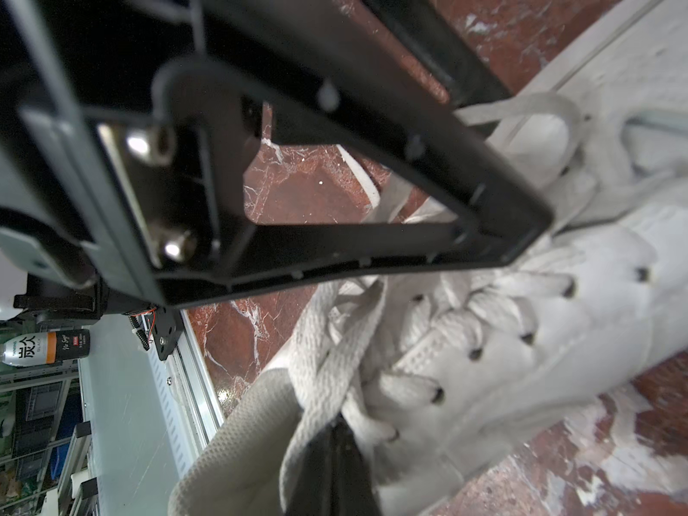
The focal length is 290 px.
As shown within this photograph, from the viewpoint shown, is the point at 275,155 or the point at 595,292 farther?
the point at 275,155

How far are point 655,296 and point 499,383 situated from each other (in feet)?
0.12

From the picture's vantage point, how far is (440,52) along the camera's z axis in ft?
0.27

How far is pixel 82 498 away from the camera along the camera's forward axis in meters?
0.55

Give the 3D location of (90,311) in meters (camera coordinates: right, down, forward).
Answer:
(-0.304, 0.060, 0.331)

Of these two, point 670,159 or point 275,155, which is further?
point 275,155

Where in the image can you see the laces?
(323,348)

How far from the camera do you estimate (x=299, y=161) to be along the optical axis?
9.76 inches

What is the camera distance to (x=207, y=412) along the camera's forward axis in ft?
1.03

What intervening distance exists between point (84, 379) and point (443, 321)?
3.083 feet

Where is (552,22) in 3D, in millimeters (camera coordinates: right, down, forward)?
(97, -104, 143)

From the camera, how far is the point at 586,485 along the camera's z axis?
12.5cm

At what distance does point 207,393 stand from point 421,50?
13.86 inches

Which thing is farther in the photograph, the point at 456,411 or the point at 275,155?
the point at 275,155

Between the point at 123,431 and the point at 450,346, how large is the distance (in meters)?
0.63

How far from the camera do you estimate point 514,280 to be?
7.0 cm

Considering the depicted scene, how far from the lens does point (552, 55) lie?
0.467 ft

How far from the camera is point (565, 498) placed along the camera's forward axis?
0.423ft
